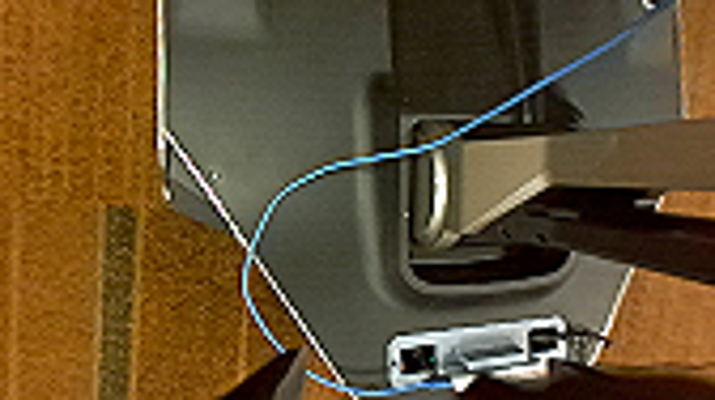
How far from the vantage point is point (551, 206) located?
0.276 metres

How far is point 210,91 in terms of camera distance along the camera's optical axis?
14.64 inches

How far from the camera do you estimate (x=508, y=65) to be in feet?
1.557

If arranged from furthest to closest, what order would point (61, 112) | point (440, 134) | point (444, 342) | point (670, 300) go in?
point (670, 300)
point (61, 112)
point (444, 342)
point (440, 134)

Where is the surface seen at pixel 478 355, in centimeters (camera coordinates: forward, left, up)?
(42.8, -13.5, -17.2)

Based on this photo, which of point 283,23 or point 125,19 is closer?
point 283,23

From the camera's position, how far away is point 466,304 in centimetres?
43.1

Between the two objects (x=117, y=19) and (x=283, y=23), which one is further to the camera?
(x=117, y=19)

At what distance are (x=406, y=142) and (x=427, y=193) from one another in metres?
0.056

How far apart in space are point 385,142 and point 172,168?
212mm

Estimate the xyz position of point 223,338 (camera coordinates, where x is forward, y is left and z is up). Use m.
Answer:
(0.684, 0.237, -0.245)

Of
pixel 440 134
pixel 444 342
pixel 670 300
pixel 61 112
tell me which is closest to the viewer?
pixel 440 134

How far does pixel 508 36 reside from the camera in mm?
479

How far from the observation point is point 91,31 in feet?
1.965

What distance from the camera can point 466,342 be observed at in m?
0.432

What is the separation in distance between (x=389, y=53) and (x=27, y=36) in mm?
567

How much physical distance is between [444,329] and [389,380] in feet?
0.266

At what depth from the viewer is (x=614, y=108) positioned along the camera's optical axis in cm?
49.2

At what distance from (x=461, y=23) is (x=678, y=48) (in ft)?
1.012

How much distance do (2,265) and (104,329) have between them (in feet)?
0.592

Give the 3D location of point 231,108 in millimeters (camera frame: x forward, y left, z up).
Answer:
(375, 122, 89)

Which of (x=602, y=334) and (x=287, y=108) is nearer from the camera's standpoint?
(x=287, y=108)

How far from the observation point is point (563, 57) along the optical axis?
47.5 centimetres
